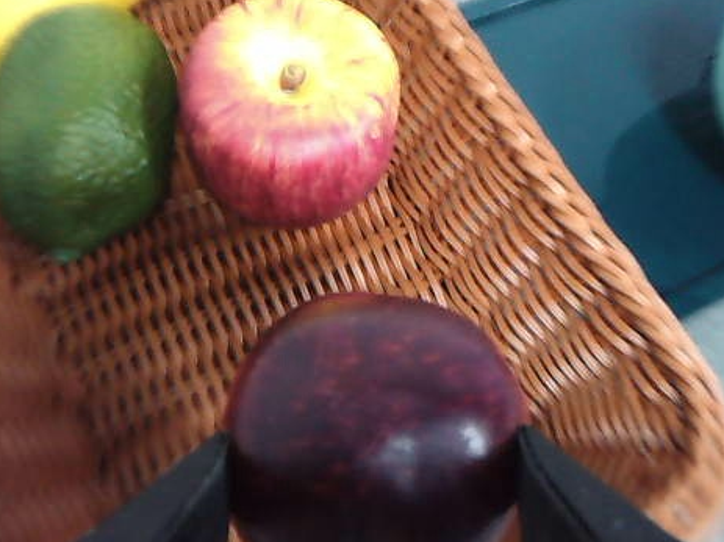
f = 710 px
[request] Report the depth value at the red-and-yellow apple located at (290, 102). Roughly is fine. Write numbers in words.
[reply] twenty-one centimetres
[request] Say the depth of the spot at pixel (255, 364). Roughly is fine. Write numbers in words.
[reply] twelve centimetres
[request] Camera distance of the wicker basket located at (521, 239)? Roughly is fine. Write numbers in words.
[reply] twenty-three centimetres
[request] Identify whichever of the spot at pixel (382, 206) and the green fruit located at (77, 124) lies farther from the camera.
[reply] the spot at pixel (382, 206)
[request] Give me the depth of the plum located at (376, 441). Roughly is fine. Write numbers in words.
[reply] eleven centimetres
